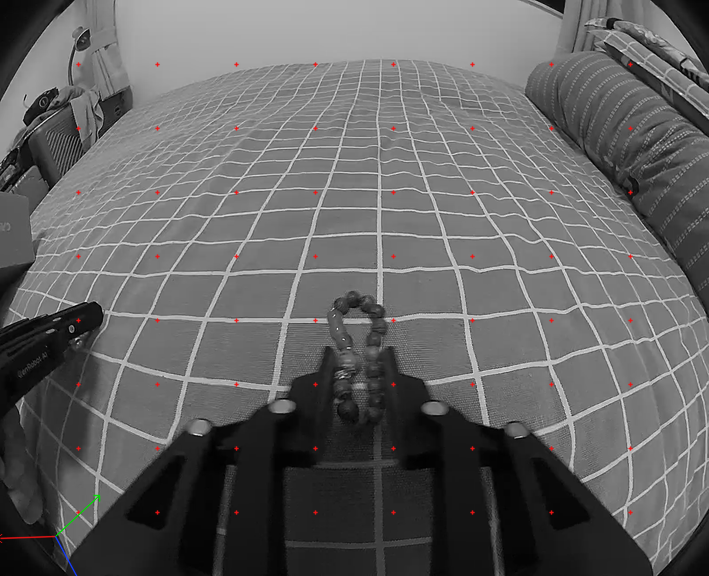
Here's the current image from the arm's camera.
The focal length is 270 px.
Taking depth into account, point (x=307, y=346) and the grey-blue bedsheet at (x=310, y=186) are 16.7 cm apart.
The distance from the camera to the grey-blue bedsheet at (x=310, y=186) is 24.0 cm.
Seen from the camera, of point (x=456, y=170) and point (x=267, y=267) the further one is point (x=456, y=170).
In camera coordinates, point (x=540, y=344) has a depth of 12.8 cm.
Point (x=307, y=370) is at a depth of 12.1 cm.
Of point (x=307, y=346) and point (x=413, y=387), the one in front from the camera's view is point (x=413, y=387).
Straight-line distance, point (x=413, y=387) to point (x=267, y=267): 12.0 cm.
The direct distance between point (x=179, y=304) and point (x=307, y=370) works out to 9.7 cm.
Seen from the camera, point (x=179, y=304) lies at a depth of 14.5 cm.
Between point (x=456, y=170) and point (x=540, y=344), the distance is 22.5 cm.
